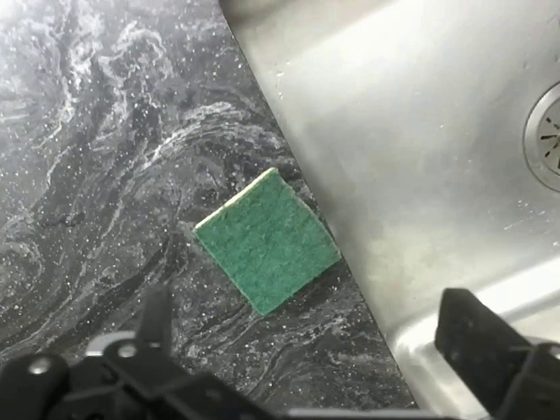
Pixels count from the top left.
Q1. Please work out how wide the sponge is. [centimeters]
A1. 7.2

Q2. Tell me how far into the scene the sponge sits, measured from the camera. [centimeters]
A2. 33.9

